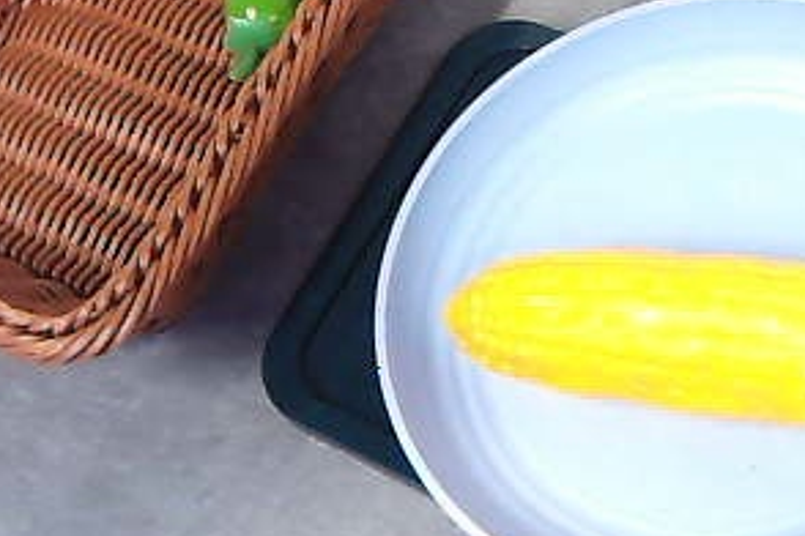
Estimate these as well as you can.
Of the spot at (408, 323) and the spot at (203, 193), the spot at (203, 193) is higher.
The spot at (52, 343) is 6.4cm above the table.
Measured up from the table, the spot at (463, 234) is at 2.1cm.
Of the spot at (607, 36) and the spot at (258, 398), the spot at (258, 398) is lower.
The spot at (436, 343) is 2.0cm above the table.
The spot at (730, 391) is 3.8cm above the table.
